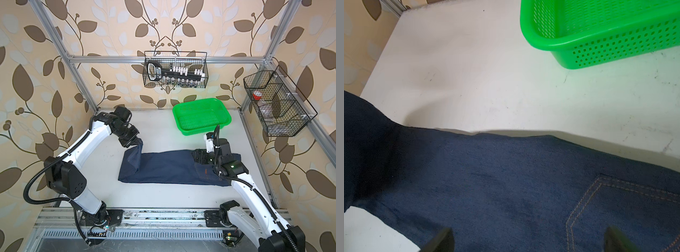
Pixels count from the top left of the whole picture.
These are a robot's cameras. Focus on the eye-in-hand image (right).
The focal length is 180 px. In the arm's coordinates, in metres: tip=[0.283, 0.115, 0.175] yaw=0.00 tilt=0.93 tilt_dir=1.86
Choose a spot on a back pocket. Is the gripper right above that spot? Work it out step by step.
Back pocket: at (655, 214)
Where the gripper would land: (569, 225)
Error right in the picture ~ 0.093 m
Error up in the picture ~ 0.011 m
Picture right, in the arm's axes = (cos(yaw), sin(yaw)) = (cos(0.00), sin(0.00)) = (1.000, 0.000)
Picture up, in the arm's axes = (-sin(yaw), cos(yaw)) = (0.000, 1.000)
Move = error right * picture right + error up * picture up = 0.093 * (1.000, 0.000) + 0.011 * (0.000, 1.000) = (0.093, 0.011) m
Goal = tip + move = (0.283, 0.115) + (0.093, 0.011) = (0.376, 0.126) m
Distance to move = sqrt(0.093**2 + 0.011**2) = 0.094 m
Lined up (within 0.02 m)? 0.094 >= 0.02, so no
